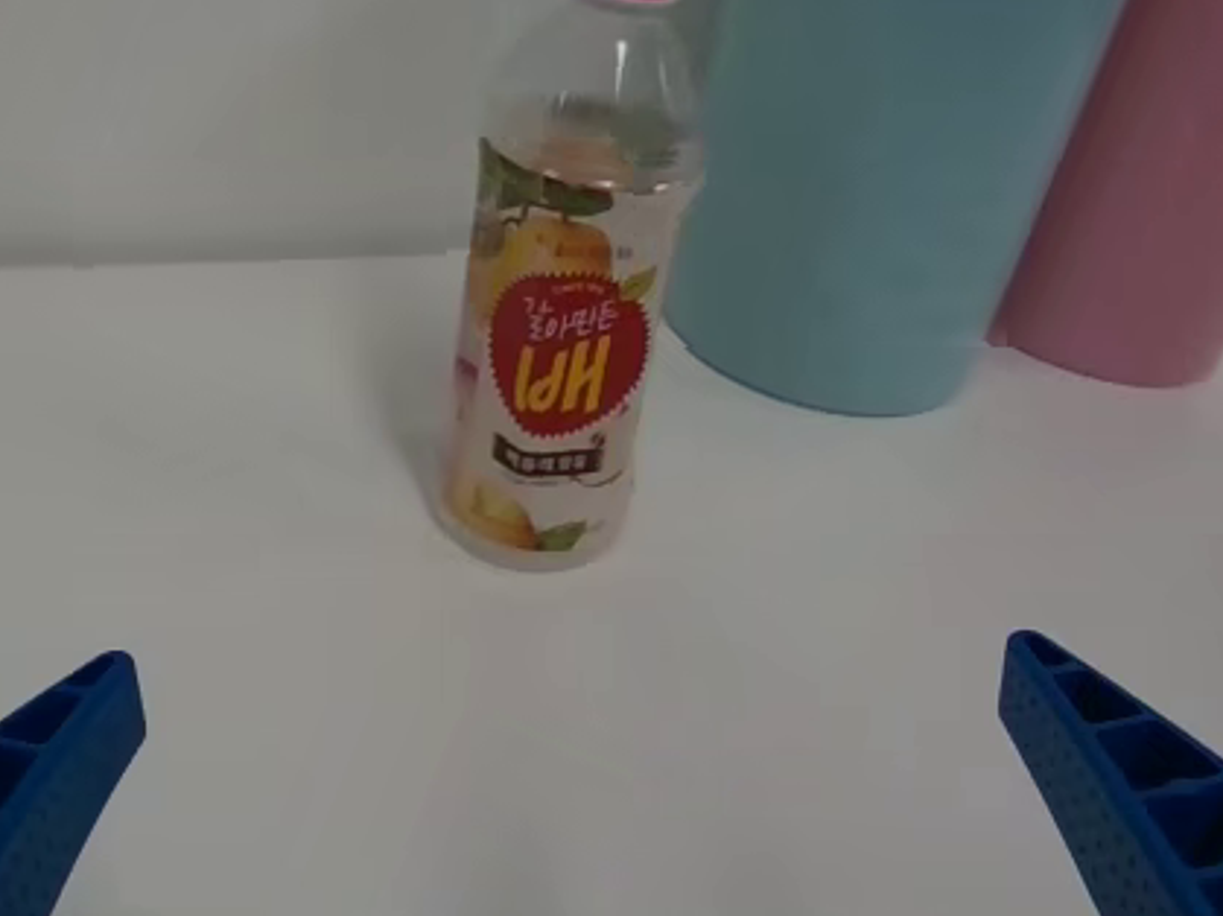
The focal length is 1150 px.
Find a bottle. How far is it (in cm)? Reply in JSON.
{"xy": [588, 156], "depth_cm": 31.0}
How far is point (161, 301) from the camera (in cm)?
48.8
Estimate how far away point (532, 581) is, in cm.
37.8
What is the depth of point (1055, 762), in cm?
13.3
